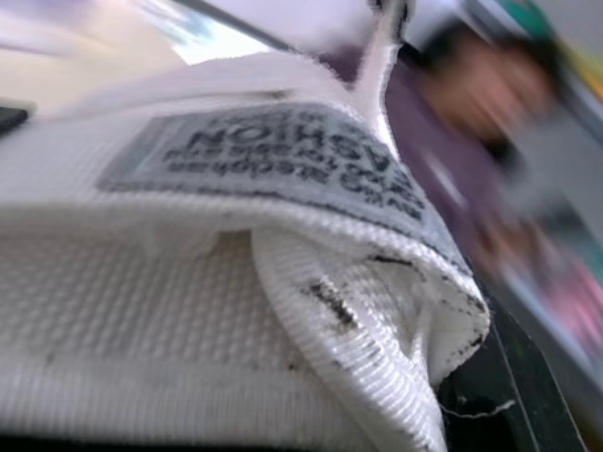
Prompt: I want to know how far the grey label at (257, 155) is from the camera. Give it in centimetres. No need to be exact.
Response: approx. 6cm

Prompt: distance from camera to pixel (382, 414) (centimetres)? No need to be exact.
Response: approx. 5cm

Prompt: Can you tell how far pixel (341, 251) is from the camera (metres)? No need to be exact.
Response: approx. 0.05m

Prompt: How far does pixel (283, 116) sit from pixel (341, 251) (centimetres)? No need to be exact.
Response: approx. 2cm

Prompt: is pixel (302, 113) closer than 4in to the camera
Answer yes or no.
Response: yes

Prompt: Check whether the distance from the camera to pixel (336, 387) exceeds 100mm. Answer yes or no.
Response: no

